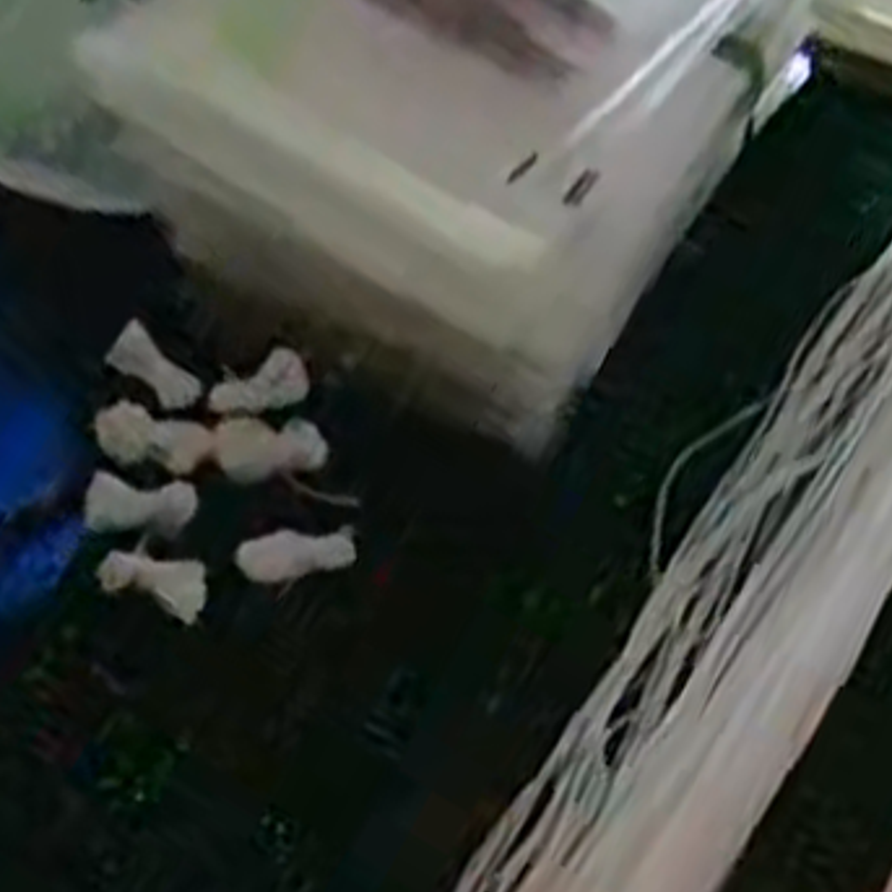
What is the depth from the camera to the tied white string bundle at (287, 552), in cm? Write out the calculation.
Edge pixels: (236, 567), (353, 538)
True size across the view ≈ 3.3 cm
Size in the image = √((353 - 236)² + (567 - 538)²) = 121 px
Focal length ≈ 1780 px
Distance from the camera = focal length · true size / size in the image = 1780 · 3.3 / 121 = 48.5 cm
